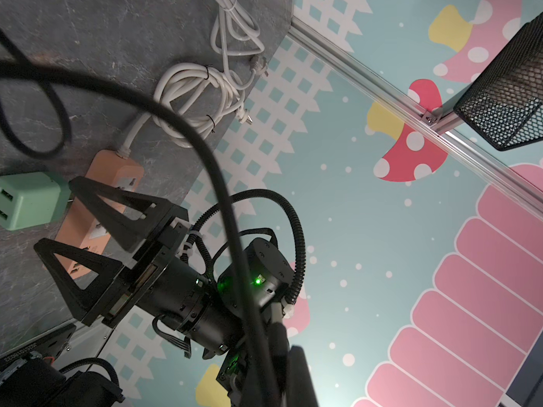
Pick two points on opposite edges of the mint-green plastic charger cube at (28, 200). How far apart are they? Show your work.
Real size ≈ 4.8 cm
Edges: (25, 173), (32, 226)
Size in pixels = √((32 − 25)² + (226 − 173)²) = 53 px
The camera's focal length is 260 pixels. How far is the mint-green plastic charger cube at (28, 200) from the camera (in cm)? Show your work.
Distance from the camera = focal length × real size ÷ size in pixels = 260 × 4.8 ÷ 53 = 23.5 cm
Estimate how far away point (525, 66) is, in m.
0.25
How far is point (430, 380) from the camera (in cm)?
65.7
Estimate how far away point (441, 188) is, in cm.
67.6
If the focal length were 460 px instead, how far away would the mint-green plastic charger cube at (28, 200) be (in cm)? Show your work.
Distance from the camera = focal length × real size ÷ size in pixels = 460 × 4.8 ÷ 53 = 41.7 cm
